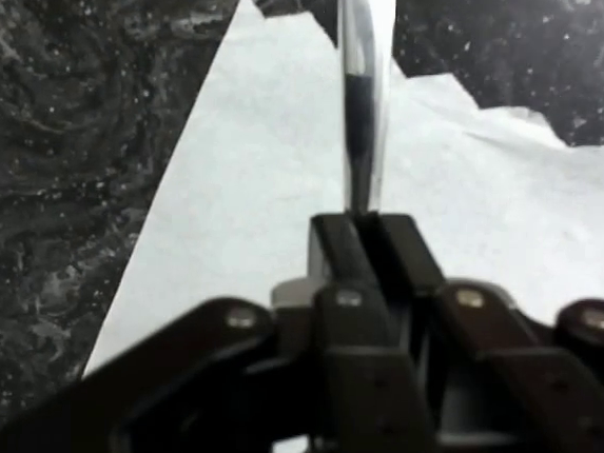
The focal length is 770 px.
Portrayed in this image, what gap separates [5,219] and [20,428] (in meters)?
0.18

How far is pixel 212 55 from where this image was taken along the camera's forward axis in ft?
0.85

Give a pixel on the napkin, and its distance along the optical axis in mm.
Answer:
(498,200), 263 mm

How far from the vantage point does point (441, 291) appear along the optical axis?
0.453ft

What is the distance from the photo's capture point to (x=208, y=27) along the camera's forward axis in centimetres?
25.8

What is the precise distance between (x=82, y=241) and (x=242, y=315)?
156 millimetres

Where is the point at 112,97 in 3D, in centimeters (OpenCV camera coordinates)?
(-6.5, -4.4, 25.9)

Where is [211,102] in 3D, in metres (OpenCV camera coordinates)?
(-0.031, -0.042, 0.259)

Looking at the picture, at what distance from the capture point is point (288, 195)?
0.26m

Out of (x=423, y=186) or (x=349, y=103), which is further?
(x=423, y=186)

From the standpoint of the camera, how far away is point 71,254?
0.862ft

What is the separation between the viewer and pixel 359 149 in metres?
0.17

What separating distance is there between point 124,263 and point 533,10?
0.527 ft

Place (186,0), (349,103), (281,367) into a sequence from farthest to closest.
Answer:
(186,0), (349,103), (281,367)

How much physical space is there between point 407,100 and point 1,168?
14.1cm

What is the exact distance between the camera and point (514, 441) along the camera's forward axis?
3.99 inches

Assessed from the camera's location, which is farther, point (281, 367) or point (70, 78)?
point (70, 78)

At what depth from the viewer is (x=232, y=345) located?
0.11m
